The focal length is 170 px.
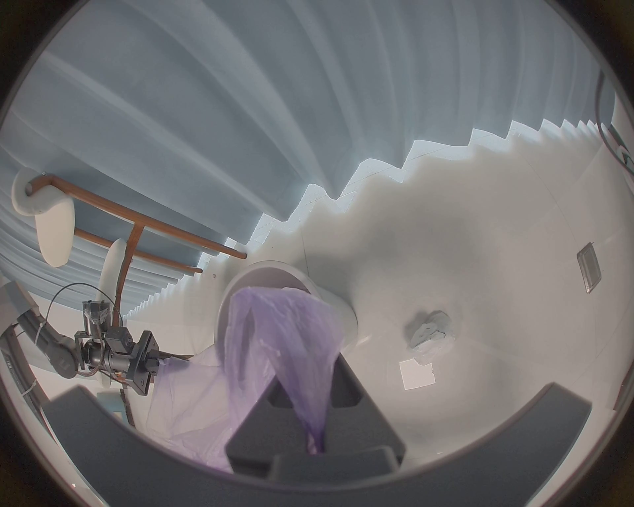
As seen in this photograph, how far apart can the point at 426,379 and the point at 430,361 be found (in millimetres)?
44

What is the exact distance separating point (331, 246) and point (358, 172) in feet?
0.906

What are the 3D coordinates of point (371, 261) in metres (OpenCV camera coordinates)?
(0.146, 0.018, 0.432)

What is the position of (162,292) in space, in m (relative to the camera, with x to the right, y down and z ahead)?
(-1.148, 0.286, 0.993)

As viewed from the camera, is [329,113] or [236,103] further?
[329,113]

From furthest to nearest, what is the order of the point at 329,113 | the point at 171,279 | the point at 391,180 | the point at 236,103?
1. the point at 171,279
2. the point at 391,180
3. the point at 329,113
4. the point at 236,103

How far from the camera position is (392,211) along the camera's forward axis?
0.447 meters

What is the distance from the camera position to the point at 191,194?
40.4 centimetres

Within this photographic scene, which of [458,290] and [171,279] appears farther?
[171,279]

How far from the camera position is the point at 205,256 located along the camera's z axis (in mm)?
787

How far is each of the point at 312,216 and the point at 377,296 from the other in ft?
1.076

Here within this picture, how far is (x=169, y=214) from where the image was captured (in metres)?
0.413

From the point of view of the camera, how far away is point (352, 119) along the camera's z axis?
0.357 m

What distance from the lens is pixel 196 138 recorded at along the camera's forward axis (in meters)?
0.259

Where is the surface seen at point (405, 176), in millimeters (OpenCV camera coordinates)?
(274, -239, 459)

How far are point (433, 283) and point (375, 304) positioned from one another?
0.147m

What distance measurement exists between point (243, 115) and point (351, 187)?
0.379 m

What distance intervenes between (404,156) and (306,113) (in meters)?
0.298

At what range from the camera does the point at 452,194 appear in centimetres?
37.8

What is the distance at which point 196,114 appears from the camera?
0.232 meters

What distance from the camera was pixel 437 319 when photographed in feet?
0.988

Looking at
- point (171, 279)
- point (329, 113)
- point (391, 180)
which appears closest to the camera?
point (329, 113)
